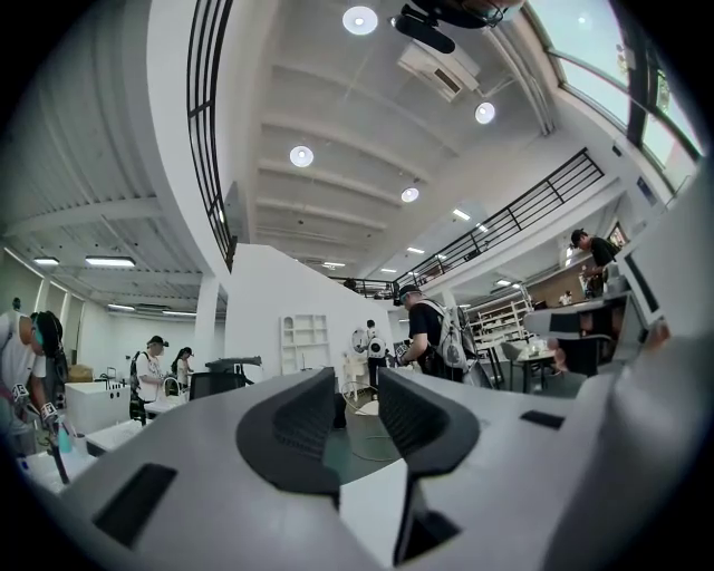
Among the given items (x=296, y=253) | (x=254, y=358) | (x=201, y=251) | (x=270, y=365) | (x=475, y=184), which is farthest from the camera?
(x=296, y=253)

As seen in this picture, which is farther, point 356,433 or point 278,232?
point 278,232

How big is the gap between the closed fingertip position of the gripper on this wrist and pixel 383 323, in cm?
500.6

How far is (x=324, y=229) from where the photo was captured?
7919mm

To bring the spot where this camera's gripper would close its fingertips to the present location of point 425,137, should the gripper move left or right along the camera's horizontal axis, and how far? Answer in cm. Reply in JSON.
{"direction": "right", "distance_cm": 219.7}

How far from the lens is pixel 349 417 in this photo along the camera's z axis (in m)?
2.379

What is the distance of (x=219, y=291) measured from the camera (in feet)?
9.867

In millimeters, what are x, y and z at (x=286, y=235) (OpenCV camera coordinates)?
(-3451, -2429, 7765)

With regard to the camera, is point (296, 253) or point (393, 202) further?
point (296, 253)

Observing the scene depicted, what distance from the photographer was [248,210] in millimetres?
4563

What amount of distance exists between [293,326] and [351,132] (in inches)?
217.55

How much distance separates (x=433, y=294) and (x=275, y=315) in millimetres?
5177

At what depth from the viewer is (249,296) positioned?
3460 mm

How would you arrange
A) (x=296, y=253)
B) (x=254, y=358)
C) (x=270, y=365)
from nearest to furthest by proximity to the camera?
1. (x=254, y=358)
2. (x=270, y=365)
3. (x=296, y=253)

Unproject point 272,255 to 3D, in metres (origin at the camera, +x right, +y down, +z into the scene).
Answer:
(-2.165, -0.760, 4.075)

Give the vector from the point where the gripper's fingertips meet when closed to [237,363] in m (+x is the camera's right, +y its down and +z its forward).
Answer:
(-1.585, 0.977, 1.735)

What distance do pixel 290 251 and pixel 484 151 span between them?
9.716 metres

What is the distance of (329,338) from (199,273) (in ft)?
10.432

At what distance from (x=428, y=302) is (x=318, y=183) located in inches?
242.75

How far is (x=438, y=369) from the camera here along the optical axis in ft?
3.433

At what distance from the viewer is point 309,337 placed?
3611 mm

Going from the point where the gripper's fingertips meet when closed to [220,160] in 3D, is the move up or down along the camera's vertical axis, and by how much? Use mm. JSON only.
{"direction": "up", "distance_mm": 2424}

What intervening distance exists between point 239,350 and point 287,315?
4.210 feet

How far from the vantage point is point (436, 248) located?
9499 mm

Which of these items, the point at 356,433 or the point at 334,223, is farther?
the point at 334,223

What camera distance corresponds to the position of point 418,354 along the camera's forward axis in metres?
1.134

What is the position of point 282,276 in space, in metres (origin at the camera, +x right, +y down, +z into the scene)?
(-1.822, -0.229, 3.978)
